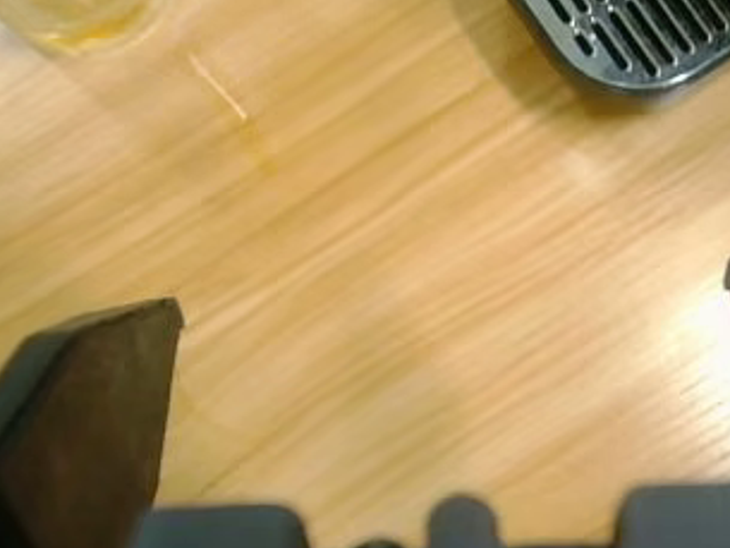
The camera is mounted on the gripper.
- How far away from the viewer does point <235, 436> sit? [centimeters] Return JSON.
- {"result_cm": 22.7}
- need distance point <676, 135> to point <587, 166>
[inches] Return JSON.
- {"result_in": 1.2}
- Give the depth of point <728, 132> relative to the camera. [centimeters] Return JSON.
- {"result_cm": 22.4}
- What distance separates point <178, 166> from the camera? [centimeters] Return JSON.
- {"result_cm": 24.5}
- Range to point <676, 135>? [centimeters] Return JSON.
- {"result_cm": 22.6}
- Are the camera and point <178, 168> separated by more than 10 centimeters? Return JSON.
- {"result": true}
